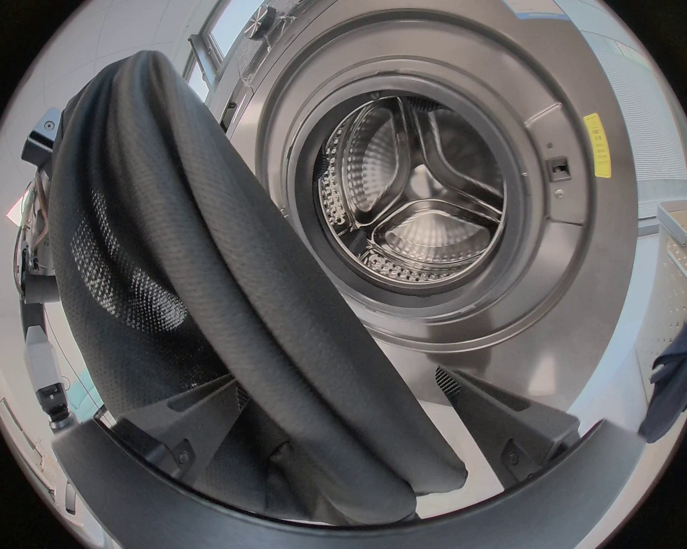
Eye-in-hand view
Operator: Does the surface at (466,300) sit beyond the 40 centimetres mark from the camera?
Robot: no
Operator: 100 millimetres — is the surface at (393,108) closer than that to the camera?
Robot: no
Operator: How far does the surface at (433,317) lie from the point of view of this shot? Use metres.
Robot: 0.249 metres
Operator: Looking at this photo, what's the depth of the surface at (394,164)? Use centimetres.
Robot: 43.1 centimetres
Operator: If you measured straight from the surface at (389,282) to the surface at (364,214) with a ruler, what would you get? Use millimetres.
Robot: 300 millimetres
